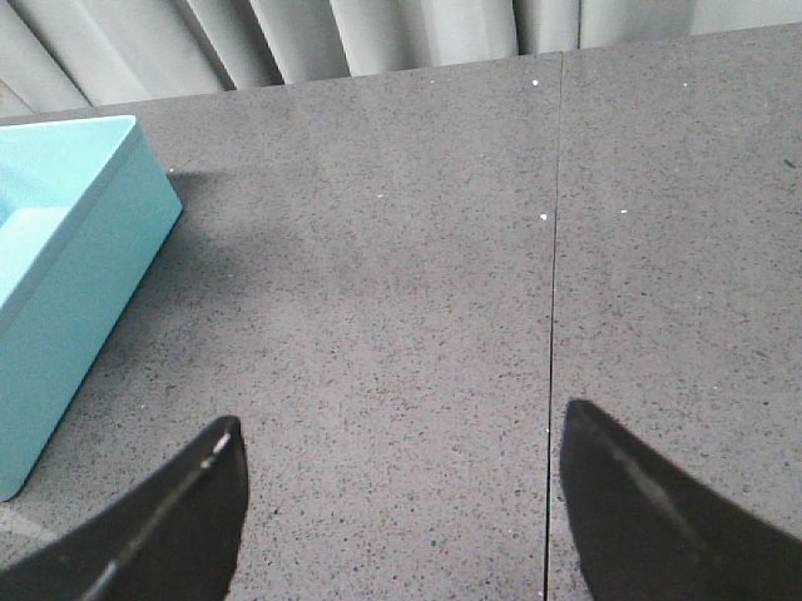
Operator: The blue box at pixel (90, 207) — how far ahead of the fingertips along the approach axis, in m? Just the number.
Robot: 0.371
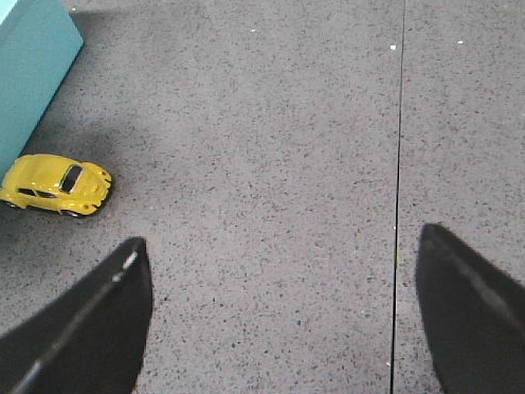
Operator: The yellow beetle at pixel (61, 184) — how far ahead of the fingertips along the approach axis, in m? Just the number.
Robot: 0.286
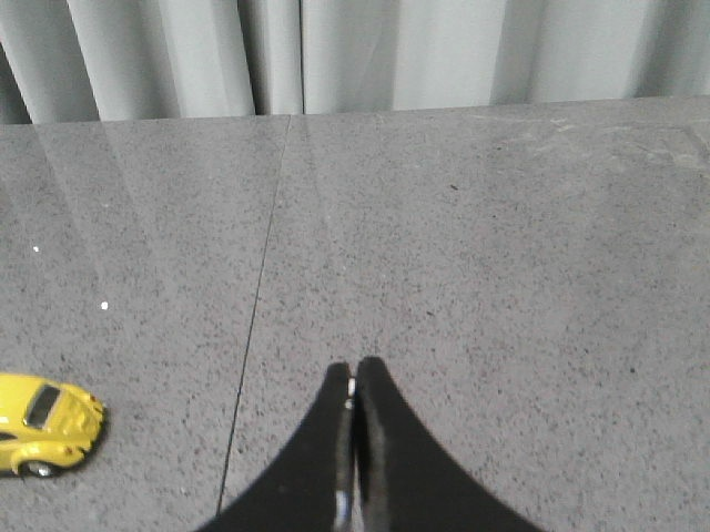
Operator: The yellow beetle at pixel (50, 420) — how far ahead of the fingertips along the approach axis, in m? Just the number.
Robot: 0.136
